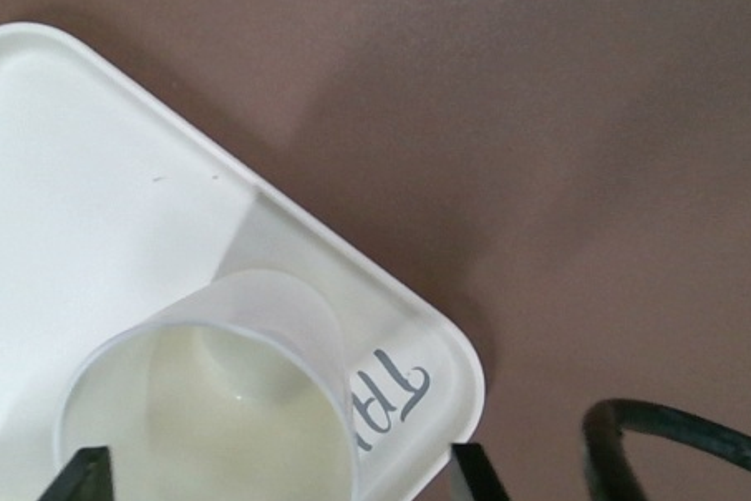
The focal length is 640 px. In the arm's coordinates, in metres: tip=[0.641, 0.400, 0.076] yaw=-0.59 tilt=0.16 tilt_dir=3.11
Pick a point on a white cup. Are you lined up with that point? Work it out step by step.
White cup: pixel (213, 465)
Going straight down, the gripper lands at: (318, 347)
Offset right in the picture: about -0.029 m
Offset up in the picture: about -0.024 m
Picture right, in the arm's axes = (cos(yaw), sin(yaw)) = (cos(-0.59), sin(-0.59)) = (0.831, -0.556)
Picture up, in the arm's axes = (-sin(yaw), cos(yaw)) = (0.556, 0.831)
Move = offset right * picture right + offset up * picture up = -0.029 * (0.831, -0.556) + (-0.024) * (0.556, 0.831) = (-0.037, -0.004) m
New position = tip + move = (0.641, 0.400) + (-0.037, -0.004) = (0.604, 0.396) m
Distance to move = sqrt((-0.037)^2 + (-0.004)^2) = 0.037 m
Lined up (within 0.02 m)? 0.037 >= 0.02, so no
